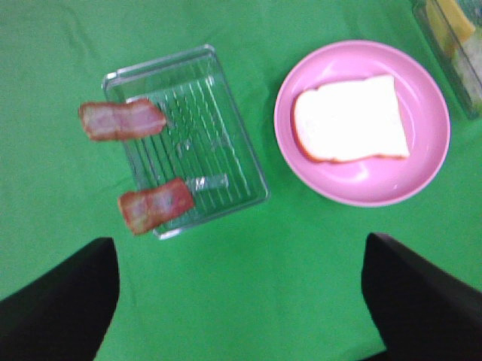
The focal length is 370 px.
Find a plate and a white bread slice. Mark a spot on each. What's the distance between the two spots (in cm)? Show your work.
Plate: pixel (370, 182), depth ≈ 45.6 cm
White bread slice: pixel (347, 120), depth ≈ 44.6 cm
Gap across the image ≈ 8.1 cm
Depth gap = 45.6 - 44.6 = 1.0 cm
Straight-line distance = √(gap across the image² + depth gap²) = √(8.1² + 1.0²) = 8.2 cm
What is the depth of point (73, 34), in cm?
47.2
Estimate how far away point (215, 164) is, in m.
0.453
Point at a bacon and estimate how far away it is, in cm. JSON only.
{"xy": [108, 120], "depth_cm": 38.4}
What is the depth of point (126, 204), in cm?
35.5
